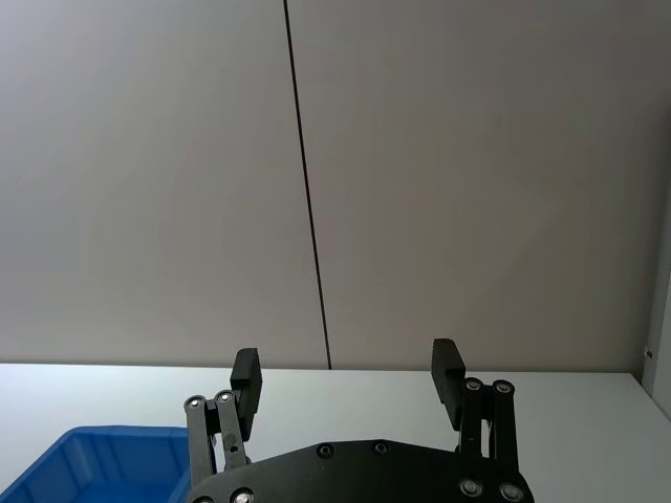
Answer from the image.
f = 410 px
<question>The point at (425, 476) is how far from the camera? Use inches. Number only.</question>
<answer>4.1</answer>
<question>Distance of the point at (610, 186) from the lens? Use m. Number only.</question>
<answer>0.486</answer>
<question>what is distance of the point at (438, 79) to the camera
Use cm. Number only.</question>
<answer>48.5</answer>
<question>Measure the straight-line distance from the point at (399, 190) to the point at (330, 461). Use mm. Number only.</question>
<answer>461</answer>
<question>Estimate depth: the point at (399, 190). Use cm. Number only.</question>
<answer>54.0</answer>
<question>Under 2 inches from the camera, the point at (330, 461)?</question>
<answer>nope</answer>
